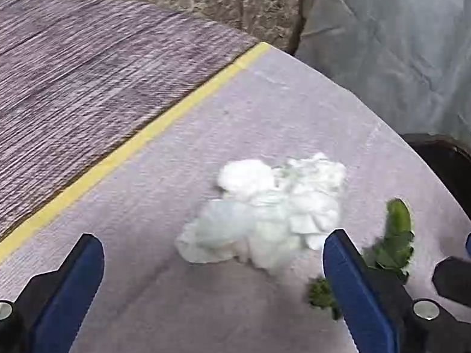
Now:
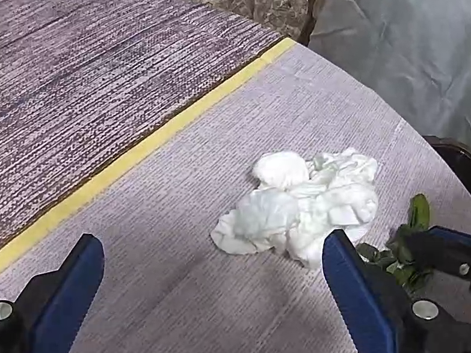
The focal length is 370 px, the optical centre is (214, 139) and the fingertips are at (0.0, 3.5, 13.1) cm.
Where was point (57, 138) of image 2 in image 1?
[32, 152]
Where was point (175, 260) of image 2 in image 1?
[141, 268]
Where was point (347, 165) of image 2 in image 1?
[310, 172]
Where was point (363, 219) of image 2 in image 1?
[322, 227]
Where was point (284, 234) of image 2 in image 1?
[245, 243]
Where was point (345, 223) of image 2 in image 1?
[305, 231]
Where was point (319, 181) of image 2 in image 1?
[283, 188]
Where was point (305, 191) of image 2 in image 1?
[266, 199]
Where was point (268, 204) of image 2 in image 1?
[227, 214]
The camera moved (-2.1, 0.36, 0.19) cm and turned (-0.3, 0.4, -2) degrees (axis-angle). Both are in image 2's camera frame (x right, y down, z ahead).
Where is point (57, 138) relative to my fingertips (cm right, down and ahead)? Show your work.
Match in image 1: (32, 152)
Lens distortion: too large to triangulate
Depth by eye ≈ 21.0 cm
Right of the camera ≈ -9.5 cm
Down from the camera ≈ -0.1 cm
From the fingertips = (right, down, depth) − fingertips = (-9.5, -0.1, 21.0) − (0.0, 3.5, 13.1) = (-9.5, -3.6, 7.9) cm
Between the fingers? no
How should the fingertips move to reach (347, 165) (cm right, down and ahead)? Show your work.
Match in image 1: (310, 172)
Lens distortion: too large to triangulate
Depth by eye ≈ 17.8 cm
Right of the camera ≈ 6.7 cm
Down from the camera ≈ 1.3 cm
From the fingertips = (right, down, depth) − fingertips = (6.7, 1.3, 17.8) − (0.0, 3.5, 13.1) = (6.7, -2.2, 4.7) cm
Between the fingers? no
